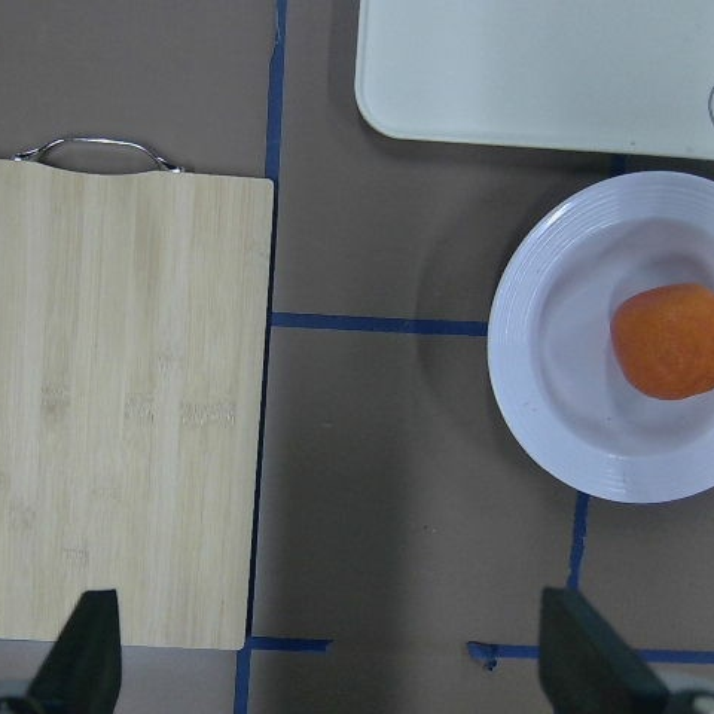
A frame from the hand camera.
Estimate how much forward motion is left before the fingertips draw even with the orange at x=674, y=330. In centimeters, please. Looks like 26.7 cm.
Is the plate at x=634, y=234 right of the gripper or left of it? right
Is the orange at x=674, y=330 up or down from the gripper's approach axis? Move up.
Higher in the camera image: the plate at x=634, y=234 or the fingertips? In the camera image, the plate at x=634, y=234 appears higher than the fingertips.
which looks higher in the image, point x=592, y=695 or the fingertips In the image, the fingertips appear higher than point x=592, y=695.
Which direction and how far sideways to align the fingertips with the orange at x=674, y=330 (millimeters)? Close to 236 mm right.
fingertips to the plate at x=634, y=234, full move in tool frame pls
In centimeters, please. Shift 23.3 cm right, 10.9 cm up and 31.4 cm forward.
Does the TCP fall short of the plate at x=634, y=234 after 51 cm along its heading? Nope.
